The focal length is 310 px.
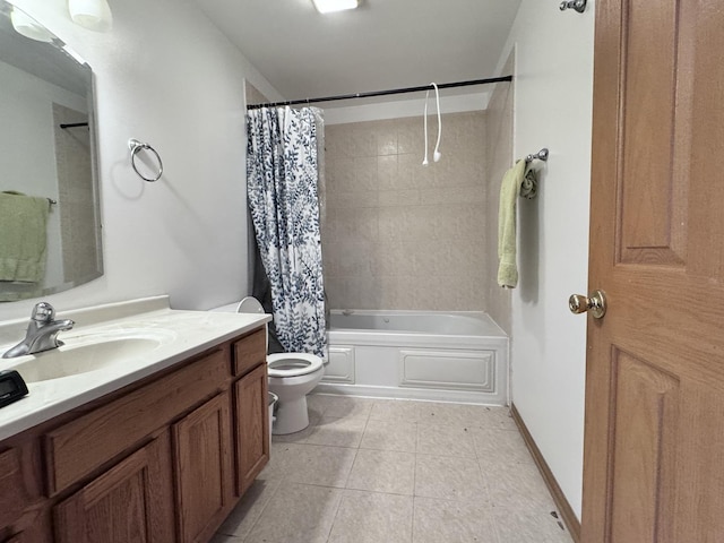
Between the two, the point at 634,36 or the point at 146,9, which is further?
the point at 146,9

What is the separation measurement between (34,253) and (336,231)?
7.55 ft

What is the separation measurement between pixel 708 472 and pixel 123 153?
194 cm

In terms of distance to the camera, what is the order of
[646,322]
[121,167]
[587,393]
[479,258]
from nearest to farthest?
1. [646,322]
2. [587,393]
3. [121,167]
4. [479,258]

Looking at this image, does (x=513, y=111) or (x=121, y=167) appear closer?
(x=121, y=167)

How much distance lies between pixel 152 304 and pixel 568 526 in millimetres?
1929

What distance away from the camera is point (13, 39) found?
969 mm

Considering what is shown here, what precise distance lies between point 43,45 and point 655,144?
5.83 ft

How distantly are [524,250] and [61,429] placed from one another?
194 centimetres

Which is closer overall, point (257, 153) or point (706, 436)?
point (706, 436)

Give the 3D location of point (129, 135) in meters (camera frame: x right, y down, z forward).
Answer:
(-1.01, -0.59, 1.33)

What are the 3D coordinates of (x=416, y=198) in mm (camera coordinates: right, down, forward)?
(524, -697, 2941)

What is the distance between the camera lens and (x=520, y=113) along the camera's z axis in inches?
70.9

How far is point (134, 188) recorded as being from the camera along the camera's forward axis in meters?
1.35

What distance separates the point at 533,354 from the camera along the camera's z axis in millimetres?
1630

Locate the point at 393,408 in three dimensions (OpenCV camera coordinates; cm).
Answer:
(22, 95, 213)

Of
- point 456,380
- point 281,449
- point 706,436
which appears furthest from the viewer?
point 456,380

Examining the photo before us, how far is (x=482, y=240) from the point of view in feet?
9.35

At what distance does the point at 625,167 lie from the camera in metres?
0.67

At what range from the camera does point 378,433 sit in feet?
6.00

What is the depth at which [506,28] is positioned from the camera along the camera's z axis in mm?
1953

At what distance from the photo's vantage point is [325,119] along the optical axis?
3068 mm

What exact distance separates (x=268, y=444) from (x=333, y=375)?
3.23ft
